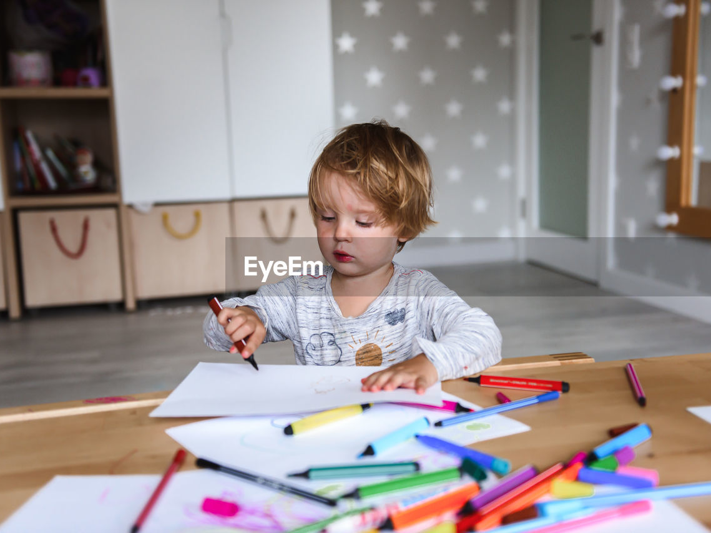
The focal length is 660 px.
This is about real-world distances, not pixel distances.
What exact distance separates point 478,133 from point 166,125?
5.24 ft

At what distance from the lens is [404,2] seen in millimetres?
3153

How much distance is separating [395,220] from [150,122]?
6.32 feet

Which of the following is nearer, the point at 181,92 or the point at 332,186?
the point at 332,186

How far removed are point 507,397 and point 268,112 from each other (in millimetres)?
2204

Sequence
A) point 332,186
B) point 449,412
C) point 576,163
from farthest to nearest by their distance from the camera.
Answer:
point 576,163, point 332,186, point 449,412

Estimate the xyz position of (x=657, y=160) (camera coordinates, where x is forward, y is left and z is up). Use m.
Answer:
(2.43, -1.11, 0.39)

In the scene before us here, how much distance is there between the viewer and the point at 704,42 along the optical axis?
2.15 metres

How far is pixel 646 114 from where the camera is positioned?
97.0 inches

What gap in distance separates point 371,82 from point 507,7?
2.60 ft

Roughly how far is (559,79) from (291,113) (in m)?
1.32

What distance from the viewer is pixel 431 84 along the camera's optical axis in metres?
3.25

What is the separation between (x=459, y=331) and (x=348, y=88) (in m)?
2.66

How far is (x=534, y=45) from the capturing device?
324cm

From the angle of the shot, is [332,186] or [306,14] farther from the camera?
[306,14]

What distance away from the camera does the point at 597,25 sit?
2709mm

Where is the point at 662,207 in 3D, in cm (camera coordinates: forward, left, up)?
(242, -112, 22)

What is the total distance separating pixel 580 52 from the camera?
113 inches

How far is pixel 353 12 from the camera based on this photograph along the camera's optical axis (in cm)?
311

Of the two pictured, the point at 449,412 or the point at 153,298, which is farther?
the point at 153,298

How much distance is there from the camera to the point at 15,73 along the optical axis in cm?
253

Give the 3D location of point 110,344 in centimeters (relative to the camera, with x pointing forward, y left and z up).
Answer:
(214, 80, -25)

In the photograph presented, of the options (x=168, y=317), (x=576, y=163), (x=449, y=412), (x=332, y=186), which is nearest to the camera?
(x=449, y=412)
